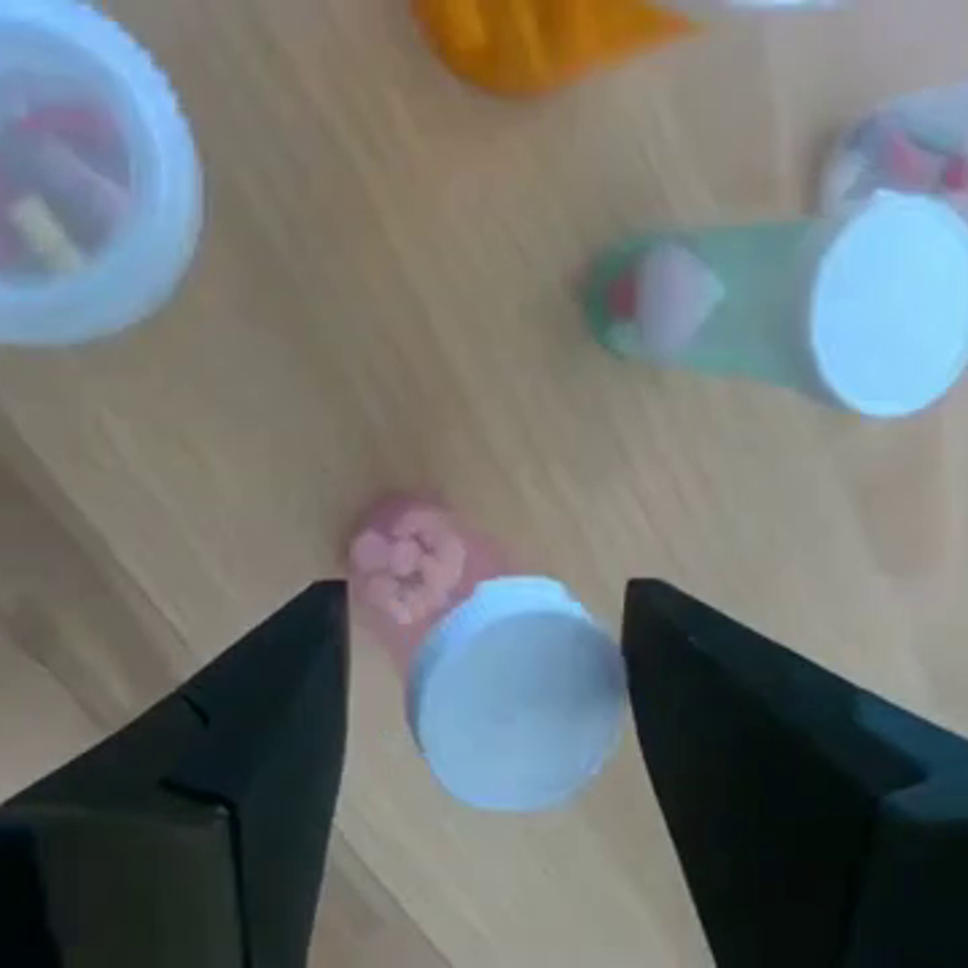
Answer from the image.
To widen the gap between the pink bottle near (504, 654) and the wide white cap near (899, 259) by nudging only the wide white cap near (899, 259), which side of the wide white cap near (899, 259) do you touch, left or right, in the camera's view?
left
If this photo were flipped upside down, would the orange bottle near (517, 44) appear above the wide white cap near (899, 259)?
no
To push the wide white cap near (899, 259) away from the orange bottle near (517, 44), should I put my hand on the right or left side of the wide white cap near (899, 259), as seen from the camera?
left
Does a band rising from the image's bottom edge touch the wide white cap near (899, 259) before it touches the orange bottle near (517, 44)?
yes
